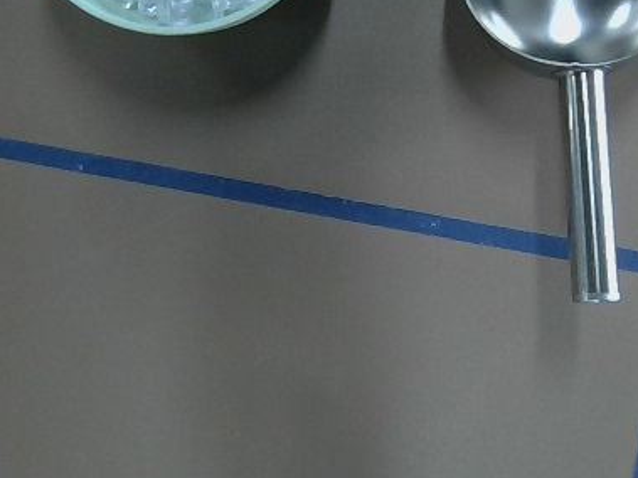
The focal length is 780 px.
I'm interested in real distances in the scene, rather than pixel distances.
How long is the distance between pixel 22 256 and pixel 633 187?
11.49 inches

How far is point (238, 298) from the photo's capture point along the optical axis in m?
0.377

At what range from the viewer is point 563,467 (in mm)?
360

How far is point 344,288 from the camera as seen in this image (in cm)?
37.0

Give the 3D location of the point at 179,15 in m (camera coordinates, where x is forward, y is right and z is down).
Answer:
(0.333, -0.058, -0.094)

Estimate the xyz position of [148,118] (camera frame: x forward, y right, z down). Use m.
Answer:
(0.379, -0.080, -0.057)

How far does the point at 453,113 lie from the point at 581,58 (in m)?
0.066

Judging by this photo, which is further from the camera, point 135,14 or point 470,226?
point 470,226

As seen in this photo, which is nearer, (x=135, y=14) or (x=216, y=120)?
(x=135, y=14)

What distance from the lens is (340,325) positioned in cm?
37.1

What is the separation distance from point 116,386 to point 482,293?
180 mm

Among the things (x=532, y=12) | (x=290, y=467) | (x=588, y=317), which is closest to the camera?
(x=532, y=12)

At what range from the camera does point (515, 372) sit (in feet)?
1.184

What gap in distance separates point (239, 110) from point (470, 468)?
202 millimetres

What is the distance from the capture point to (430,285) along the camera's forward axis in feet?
1.196

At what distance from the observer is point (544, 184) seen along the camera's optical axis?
0.355 metres

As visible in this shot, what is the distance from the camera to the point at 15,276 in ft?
1.285

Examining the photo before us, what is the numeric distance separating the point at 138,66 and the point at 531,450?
10.22 inches

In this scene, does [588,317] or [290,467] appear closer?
[588,317]

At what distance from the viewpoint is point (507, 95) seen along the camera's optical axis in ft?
1.164

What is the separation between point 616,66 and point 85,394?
28.7 cm

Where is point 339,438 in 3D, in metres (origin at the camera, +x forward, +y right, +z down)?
(0.374, 0.010, 0.095)

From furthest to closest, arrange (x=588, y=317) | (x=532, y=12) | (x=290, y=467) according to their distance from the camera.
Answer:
(x=290, y=467), (x=588, y=317), (x=532, y=12)
